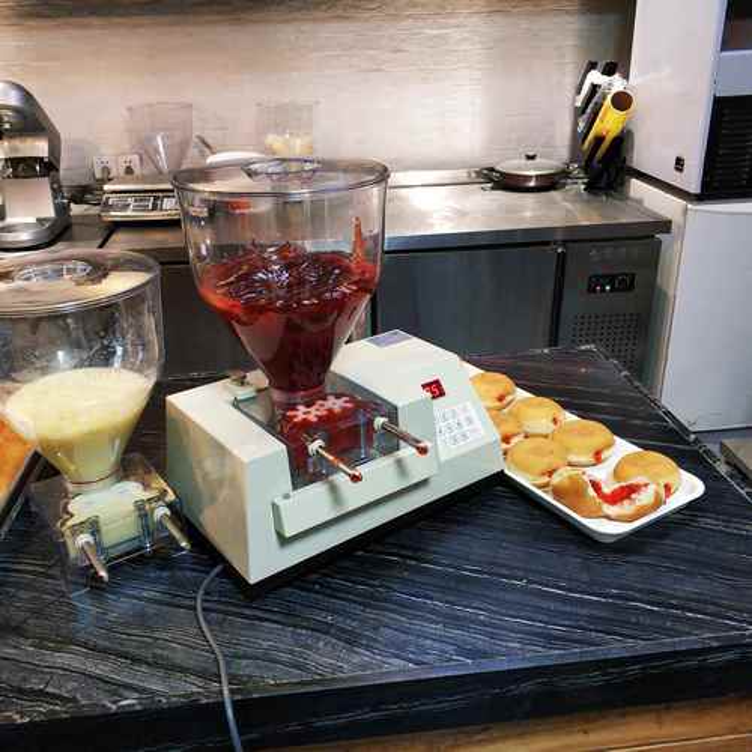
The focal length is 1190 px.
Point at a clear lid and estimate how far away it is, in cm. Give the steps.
Position in the image: (282, 176)
Edges: (173, 181), (388, 172)
Size in the image = √((388 − 173)² + (181 − 172)²) = 215 px
True size ≈ 30.7 cm
Depth = focal length × true size ÷ size in the image = 1190 × 30.7 ÷ 215 = 169.9 cm
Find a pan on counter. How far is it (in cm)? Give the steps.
Position in the image: (527, 173)
Edges: (482, 175), (566, 172)
Size in the image = √((566 − 482)² + (175 − 172)²) = 84 px
True size ≈ 25.6 cm
Depth = focal length × true size ÷ size in the image = 1190 × 25.6 ÷ 84 = 362.7 cm
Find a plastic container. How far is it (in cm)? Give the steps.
Position in the image: (288, 257)
Edges: (272, 161), (309, 402)
Size in the image = √((309 − 272)² + (402 − 161)²) = 244 px
True size ≈ 33.1 cm
Depth = focal length × true size ÷ size in the image = 1190 × 33.1 ÷ 244 = 161.4 cm
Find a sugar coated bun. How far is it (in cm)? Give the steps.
Position in the image: (650, 470)
Edges: (617, 462), (680, 477)
Size in the image = √((680 − 617)² + (477 − 462)²) = 65 px
True size ≈ 9.5 cm
Depth = focal length × true size ÷ size in the image = 1190 × 9.5 ÷ 65 = 173.9 cm
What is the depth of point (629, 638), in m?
1.50
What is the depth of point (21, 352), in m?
1.57
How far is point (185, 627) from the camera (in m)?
1.53
